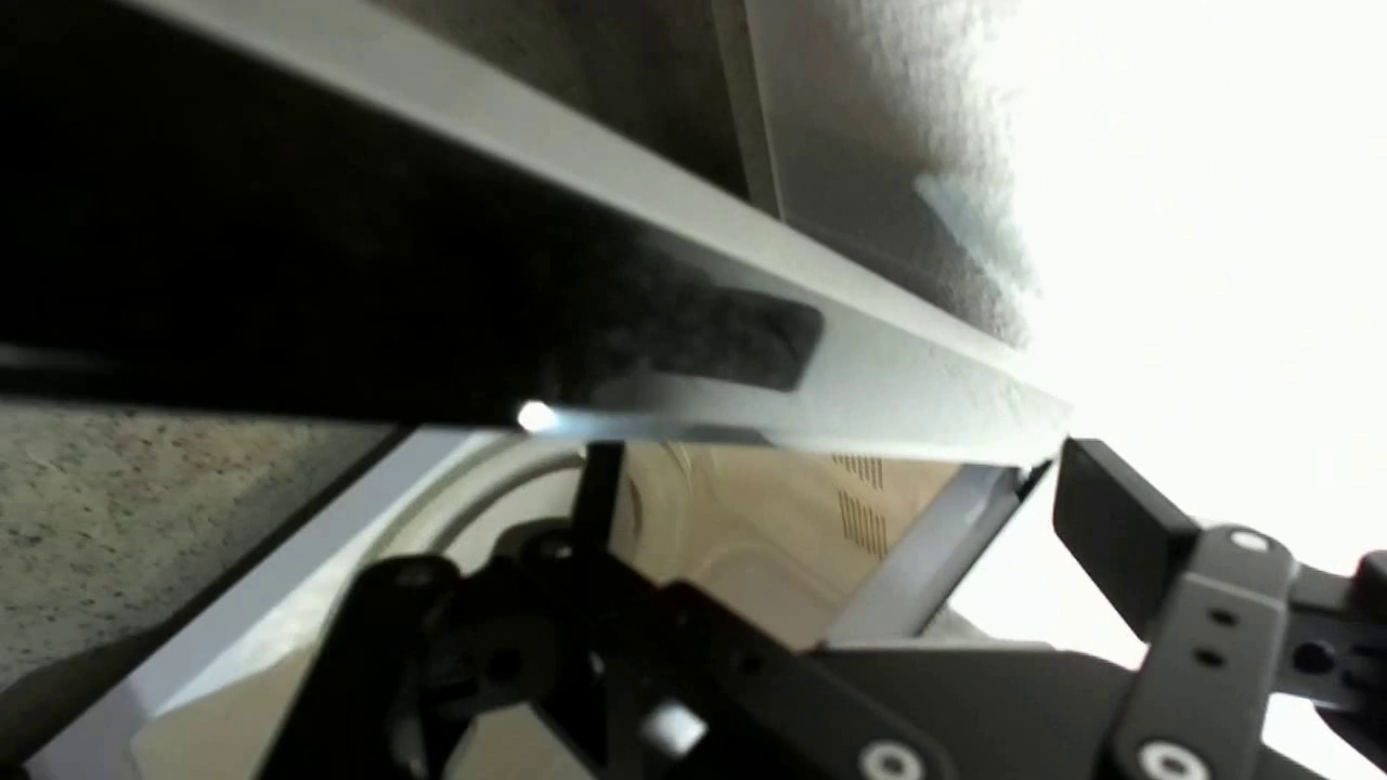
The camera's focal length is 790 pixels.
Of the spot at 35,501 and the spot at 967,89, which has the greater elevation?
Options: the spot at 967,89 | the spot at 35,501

the spot at 967,89

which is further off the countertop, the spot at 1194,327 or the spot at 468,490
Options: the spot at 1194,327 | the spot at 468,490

the spot at 1194,327

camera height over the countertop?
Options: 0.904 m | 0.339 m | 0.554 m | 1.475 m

0.339 m

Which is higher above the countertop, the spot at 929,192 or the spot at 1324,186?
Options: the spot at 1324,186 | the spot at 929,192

the spot at 1324,186

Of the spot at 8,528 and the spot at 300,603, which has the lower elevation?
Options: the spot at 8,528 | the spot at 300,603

the spot at 8,528

